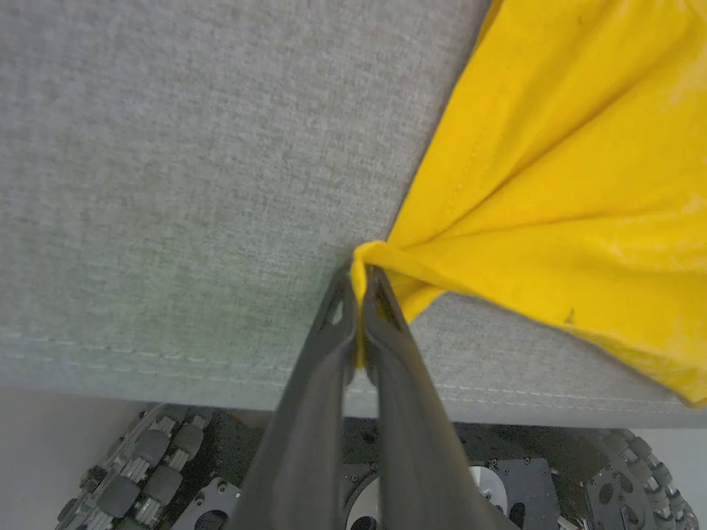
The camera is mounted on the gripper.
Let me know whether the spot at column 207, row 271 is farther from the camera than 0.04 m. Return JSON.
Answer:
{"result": true}
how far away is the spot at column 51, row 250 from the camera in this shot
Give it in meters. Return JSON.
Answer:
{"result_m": 0.078}
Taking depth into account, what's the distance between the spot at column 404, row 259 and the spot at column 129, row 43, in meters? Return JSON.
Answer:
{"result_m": 0.083}
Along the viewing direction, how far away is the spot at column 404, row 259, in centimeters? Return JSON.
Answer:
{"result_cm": 10.0}
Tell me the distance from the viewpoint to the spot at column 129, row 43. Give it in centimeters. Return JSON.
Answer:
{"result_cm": 7.4}
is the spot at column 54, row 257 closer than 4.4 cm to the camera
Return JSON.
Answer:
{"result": false}
